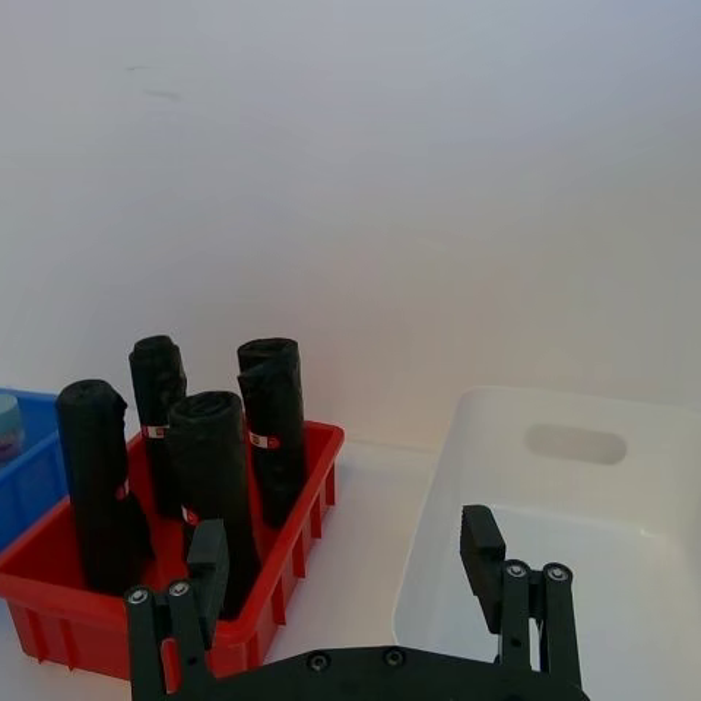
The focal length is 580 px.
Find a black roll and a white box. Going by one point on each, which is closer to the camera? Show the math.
Black roll: pixel (114, 539), depth ≈ 39.8 cm
White box: pixel (630, 492), depth ≈ 46.7 cm
Depths: 39.8 < 46.7
Closer to the camera: black roll
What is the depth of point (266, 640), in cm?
36.9
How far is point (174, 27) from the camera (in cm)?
52.1
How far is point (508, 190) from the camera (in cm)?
49.1
